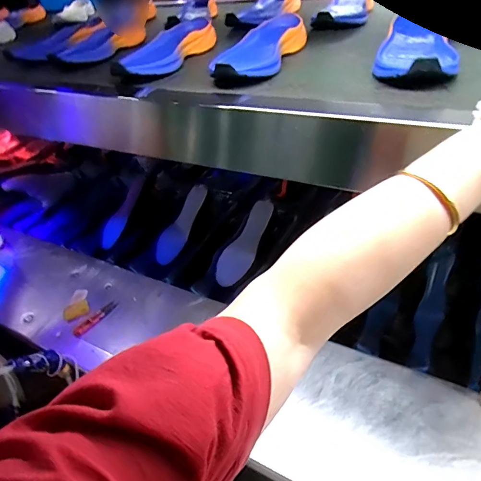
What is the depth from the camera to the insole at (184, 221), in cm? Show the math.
Edges: (207, 189), (157, 262)
Real span across the line of sight ~ 23.9 cm
Apparent span = sqrt((207 - 157)**2 + (262 - 189)**2) = 88 px
Focal length ~ 380 px
Depth = focal length * real span / apparent span = 380 * 23.9 / 88 = 103.2 cm
